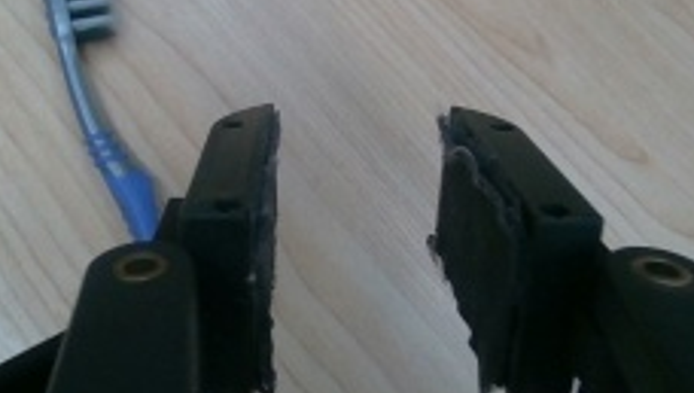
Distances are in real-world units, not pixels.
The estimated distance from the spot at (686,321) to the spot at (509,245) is 2.1 centimetres.
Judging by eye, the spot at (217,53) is 19.3 centimetres from the camera.
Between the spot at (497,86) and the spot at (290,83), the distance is 6.9 centimetres.
